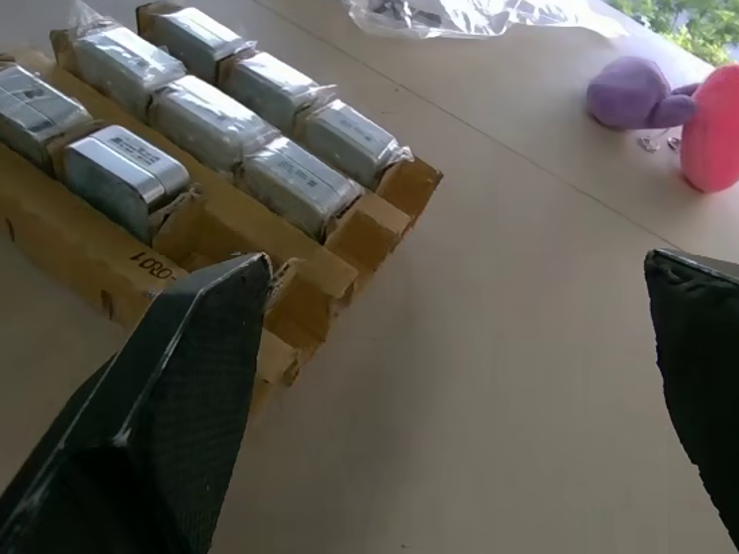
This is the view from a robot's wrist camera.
How far away does the cameras sit from the point where this was shot in centimetres?

19.7cm.

What gripper opening do I need for the cameras in centimetres?

4.3cm.

